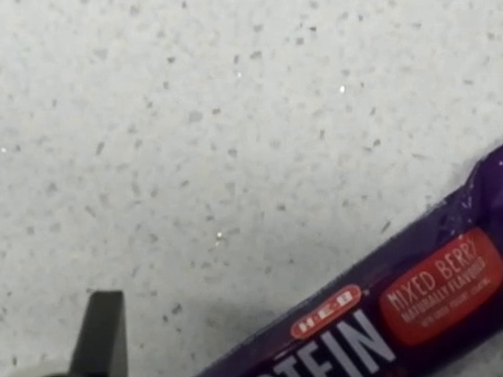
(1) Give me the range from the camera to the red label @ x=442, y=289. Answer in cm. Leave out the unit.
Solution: 19.0
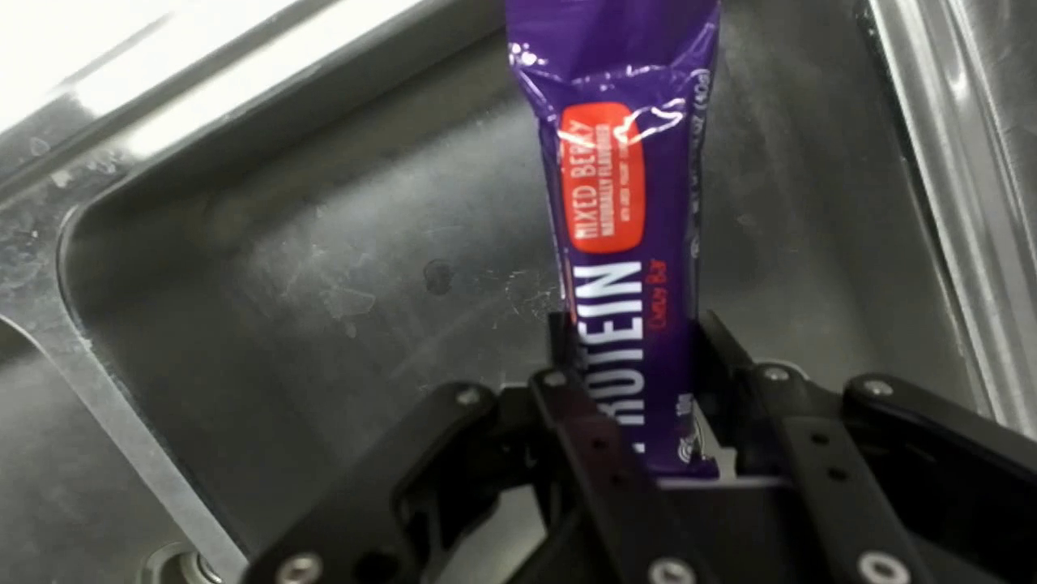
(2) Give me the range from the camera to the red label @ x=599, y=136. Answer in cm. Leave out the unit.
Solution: 13.0
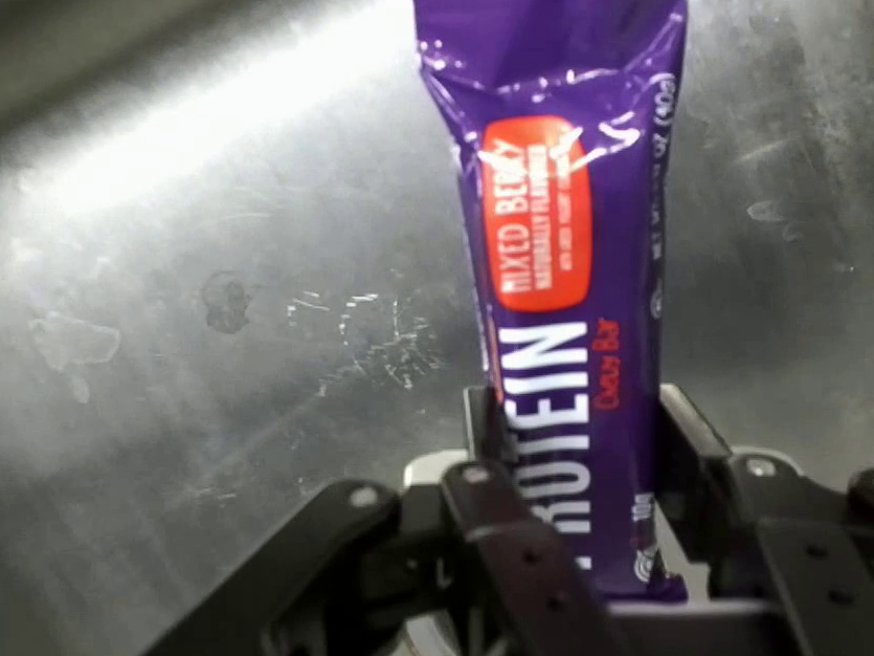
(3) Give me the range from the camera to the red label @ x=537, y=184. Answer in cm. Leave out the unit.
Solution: 13.2
